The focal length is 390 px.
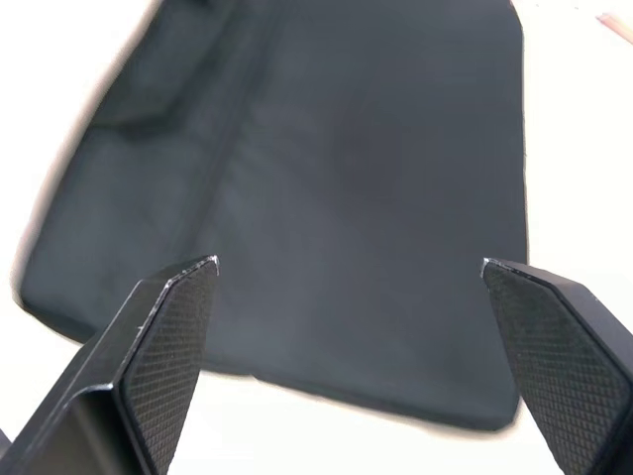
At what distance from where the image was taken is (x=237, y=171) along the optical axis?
0.812ft

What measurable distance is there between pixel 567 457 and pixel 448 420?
15.3cm

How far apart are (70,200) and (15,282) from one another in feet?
0.178

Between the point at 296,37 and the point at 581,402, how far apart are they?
30.8 centimetres

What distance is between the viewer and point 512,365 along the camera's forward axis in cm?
9.0

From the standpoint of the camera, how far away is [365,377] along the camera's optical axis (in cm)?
21.6

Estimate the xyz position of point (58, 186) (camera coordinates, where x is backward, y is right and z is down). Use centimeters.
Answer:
(-23.2, -15.5, -3.0)

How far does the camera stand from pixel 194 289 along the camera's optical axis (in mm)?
87

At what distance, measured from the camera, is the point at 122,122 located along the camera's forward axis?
0.803 feet

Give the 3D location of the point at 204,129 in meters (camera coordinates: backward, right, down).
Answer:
(-0.251, -0.072, -0.070)

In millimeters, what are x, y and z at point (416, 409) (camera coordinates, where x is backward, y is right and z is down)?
(-211, 54, 93)

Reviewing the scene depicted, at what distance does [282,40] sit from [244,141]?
10.4 cm

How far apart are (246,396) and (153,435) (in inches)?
5.88

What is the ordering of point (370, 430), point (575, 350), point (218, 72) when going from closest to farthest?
point (575, 350) → point (370, 430) → point (218, 72)

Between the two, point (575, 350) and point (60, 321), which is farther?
point (60, 321)

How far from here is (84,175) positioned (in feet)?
0.760

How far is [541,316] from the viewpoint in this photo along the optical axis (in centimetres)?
7.8

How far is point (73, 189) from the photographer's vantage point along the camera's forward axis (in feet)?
0.757

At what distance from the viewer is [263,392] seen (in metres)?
0.208

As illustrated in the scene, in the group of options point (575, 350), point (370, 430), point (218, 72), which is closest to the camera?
point (575, 350)

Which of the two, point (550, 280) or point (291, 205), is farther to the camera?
point (291, 205)

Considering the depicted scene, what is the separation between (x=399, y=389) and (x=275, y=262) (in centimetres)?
10.0
